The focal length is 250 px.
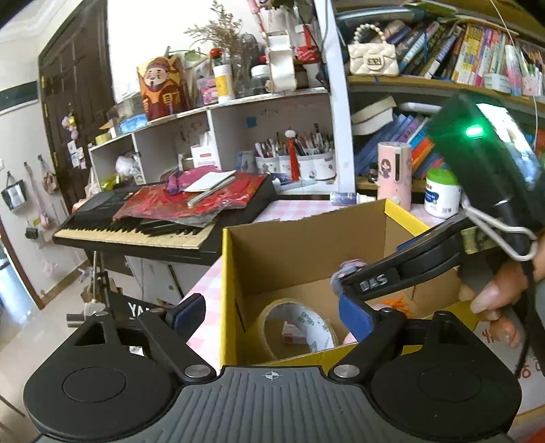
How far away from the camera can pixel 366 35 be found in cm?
47.0

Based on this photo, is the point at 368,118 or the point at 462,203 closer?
the point at 462,203

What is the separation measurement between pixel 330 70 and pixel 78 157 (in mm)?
1887

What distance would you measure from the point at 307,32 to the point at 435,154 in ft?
1.711

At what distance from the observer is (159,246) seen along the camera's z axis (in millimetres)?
571

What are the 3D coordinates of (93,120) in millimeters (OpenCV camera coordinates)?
(-1181, -757, 1237)

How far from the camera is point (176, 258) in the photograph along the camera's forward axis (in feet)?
1.842

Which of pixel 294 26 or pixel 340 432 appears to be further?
pixel 294 26

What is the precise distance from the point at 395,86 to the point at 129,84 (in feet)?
4.193

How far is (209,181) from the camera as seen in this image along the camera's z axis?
732mm

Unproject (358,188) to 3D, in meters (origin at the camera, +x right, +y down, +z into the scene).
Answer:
(0.238, -0.131, 0.674)

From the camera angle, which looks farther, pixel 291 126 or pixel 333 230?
pixel 291 126

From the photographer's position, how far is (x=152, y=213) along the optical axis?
0.625 metres

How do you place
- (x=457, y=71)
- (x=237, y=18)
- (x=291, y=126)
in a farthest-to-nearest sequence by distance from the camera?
(x=291, y=126)
(x=237, y=18)
(x=457, y=71)

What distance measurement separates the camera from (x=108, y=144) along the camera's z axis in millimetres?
1083

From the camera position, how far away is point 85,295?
1.151 m

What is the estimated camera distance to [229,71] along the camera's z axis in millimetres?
684

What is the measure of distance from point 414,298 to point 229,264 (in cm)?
25.1

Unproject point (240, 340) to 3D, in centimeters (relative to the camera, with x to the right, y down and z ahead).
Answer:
(-3.1, 10.0, 22.5)

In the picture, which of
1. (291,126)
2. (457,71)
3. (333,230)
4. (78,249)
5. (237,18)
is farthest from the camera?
(78,249)

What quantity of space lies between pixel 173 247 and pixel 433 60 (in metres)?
0.845

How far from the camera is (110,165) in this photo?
112.4 cm

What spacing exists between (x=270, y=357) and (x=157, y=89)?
89.2 cm
